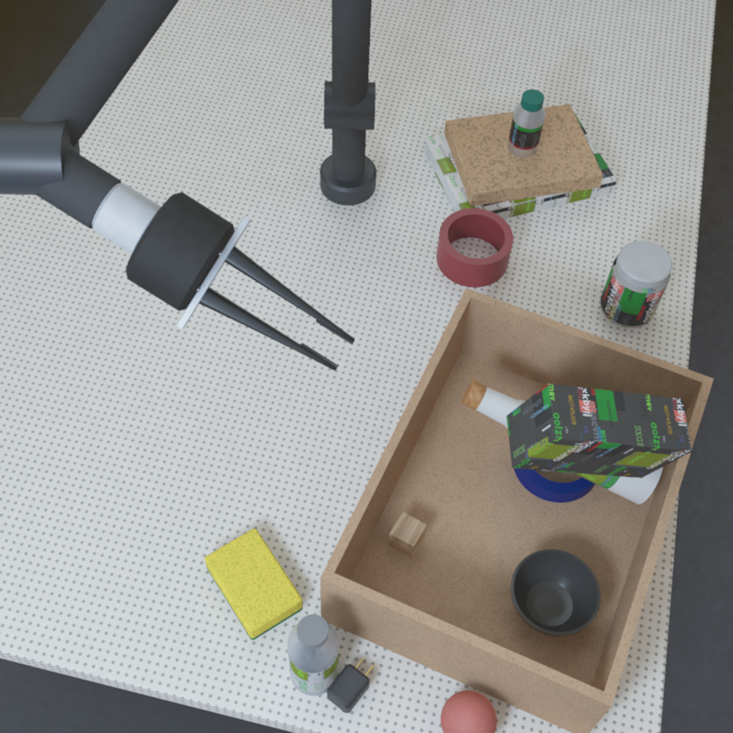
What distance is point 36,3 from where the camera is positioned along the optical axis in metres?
2.611

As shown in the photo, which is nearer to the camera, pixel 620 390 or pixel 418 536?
pixel 418 536

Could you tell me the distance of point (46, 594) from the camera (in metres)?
1.125

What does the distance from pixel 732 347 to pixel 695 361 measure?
0.299 ft

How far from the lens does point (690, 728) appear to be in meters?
1.669

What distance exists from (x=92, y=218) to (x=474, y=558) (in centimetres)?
58.6

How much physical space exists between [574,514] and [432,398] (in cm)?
21.3

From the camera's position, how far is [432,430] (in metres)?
1.249

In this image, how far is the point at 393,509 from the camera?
1.190m

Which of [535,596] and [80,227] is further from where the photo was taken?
[80,227]

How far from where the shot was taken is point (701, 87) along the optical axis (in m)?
1.605

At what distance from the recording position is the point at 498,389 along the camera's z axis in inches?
50.56

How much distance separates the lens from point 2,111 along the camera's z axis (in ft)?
7.862

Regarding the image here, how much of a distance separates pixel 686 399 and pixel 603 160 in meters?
0.436

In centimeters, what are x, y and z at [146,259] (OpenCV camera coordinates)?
(-17.1, -8.4, 80.2)

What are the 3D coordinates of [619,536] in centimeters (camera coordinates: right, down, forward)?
(28.9, 19.4, 118.0)

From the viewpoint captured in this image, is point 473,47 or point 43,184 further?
point 473,47
